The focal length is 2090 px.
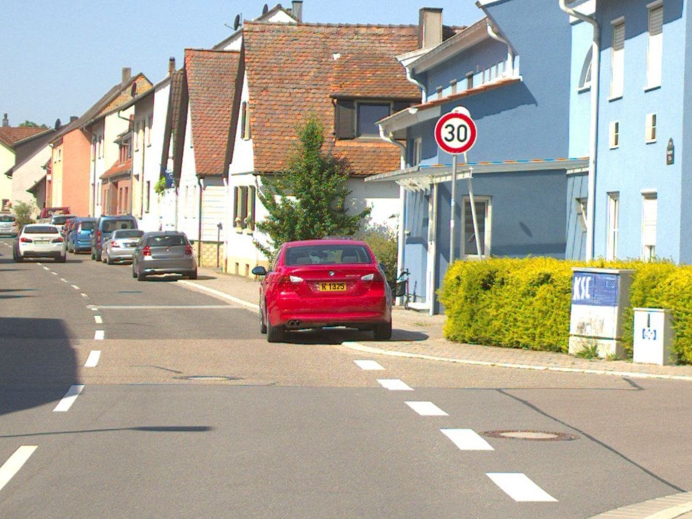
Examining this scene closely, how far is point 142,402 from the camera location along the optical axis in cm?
1903

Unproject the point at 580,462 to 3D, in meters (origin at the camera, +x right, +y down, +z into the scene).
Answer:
(1.66, 1.43, 14.73)

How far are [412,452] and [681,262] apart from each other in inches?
575

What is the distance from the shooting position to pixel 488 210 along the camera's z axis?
135 feet

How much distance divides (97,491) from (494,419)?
20.1ft

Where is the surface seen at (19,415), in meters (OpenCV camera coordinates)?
(-2.73, 1.29, 17.51)

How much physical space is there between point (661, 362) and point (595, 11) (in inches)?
590

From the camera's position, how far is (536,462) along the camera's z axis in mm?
14605

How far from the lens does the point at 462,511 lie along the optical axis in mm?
11833

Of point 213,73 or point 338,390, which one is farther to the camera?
point 213,73

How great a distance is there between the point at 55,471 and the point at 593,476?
11.5 ft

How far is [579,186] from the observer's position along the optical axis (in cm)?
3942

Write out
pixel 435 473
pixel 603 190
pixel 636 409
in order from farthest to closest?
pixel 603 190
pixel 636 409
pixel 435 473

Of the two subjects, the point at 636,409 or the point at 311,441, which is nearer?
the point at 311,441

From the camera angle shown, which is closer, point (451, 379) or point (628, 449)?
point (628, 449)

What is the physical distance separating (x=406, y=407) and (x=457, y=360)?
6.65 meters

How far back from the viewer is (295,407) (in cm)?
1873

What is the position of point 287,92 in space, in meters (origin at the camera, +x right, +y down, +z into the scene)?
(-1.77, -4.95, 62.60)

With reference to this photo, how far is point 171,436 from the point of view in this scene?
15.8m

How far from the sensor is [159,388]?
68.0 feet

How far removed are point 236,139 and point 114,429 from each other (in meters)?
59.2

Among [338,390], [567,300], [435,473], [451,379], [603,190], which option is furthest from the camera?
[603,190]

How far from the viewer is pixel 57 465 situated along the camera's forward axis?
13.9m
